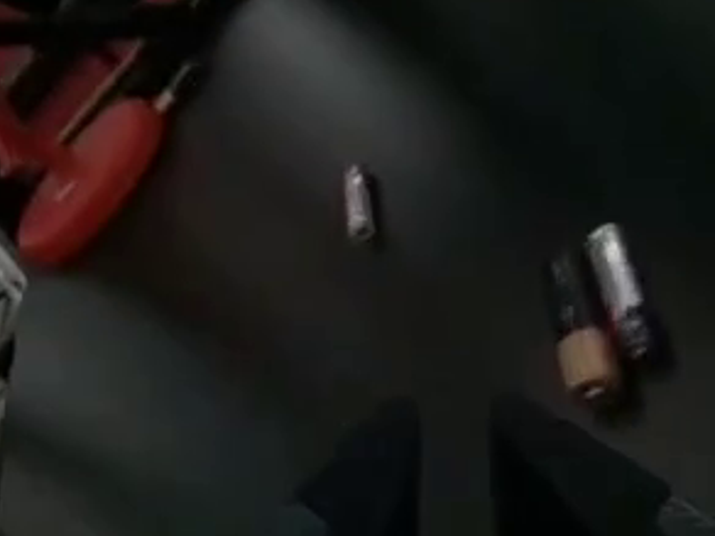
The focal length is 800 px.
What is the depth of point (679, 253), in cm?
21.6
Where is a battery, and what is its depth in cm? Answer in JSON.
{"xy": [603, 245], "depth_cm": 22.5}
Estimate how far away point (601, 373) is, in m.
0.201
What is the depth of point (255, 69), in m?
0.526
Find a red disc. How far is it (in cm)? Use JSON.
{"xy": [82, 194], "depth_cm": 55.3}
